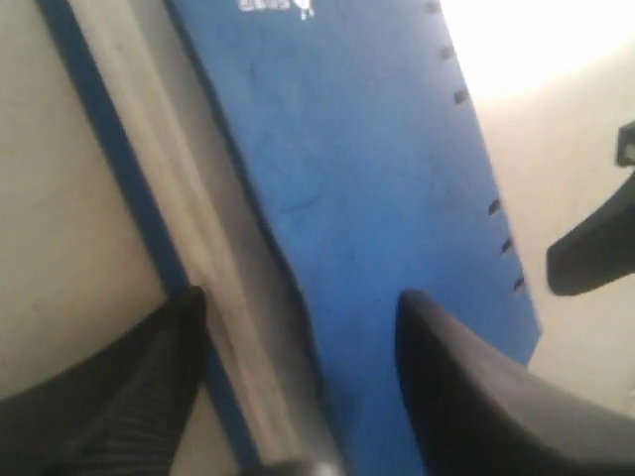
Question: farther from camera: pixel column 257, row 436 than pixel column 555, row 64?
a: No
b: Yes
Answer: a

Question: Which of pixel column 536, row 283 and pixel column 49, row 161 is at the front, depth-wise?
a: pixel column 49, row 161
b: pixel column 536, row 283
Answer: a

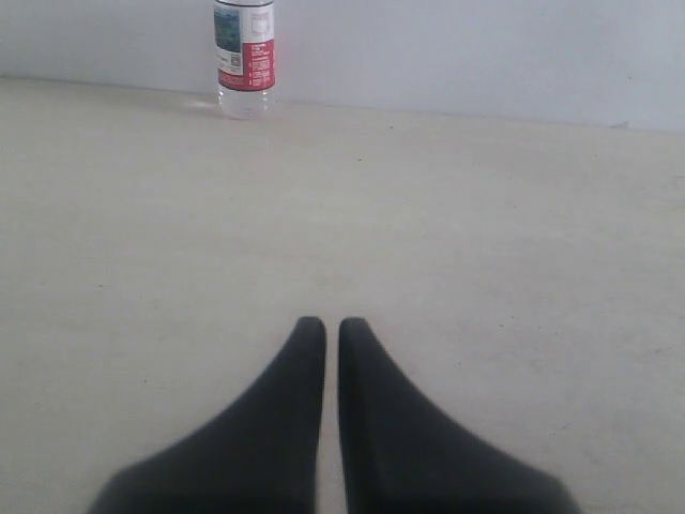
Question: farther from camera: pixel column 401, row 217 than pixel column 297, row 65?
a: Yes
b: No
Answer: b

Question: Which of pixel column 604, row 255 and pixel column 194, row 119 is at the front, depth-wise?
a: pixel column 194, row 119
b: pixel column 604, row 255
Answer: b

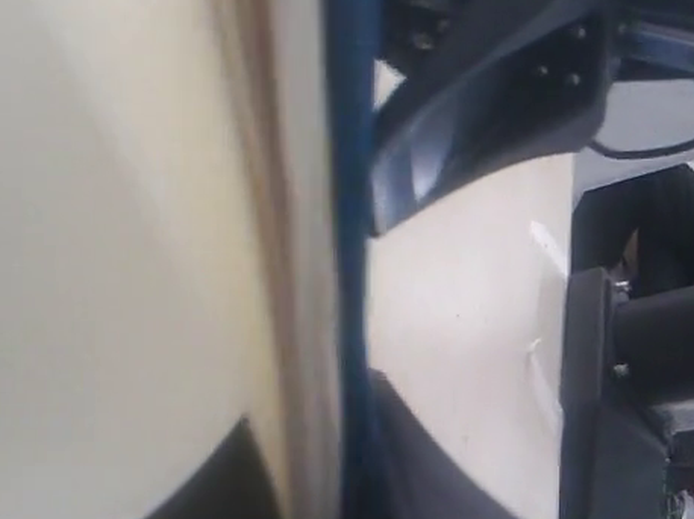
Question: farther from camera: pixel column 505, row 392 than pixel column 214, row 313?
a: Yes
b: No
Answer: a

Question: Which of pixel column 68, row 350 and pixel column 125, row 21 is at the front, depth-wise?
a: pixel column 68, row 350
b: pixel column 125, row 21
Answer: a

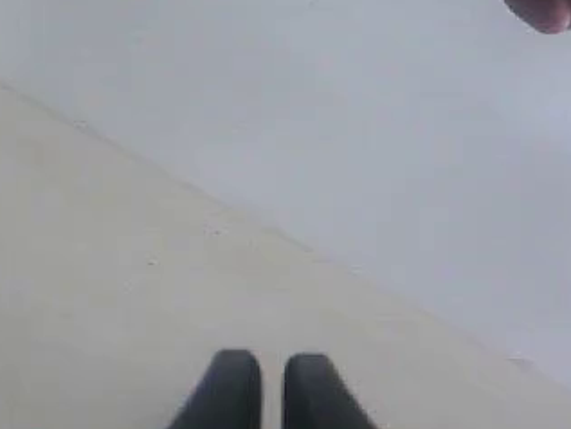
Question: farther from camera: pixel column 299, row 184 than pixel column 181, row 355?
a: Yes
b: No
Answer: a

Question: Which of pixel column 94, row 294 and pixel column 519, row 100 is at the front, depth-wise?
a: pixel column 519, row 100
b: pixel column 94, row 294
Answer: b

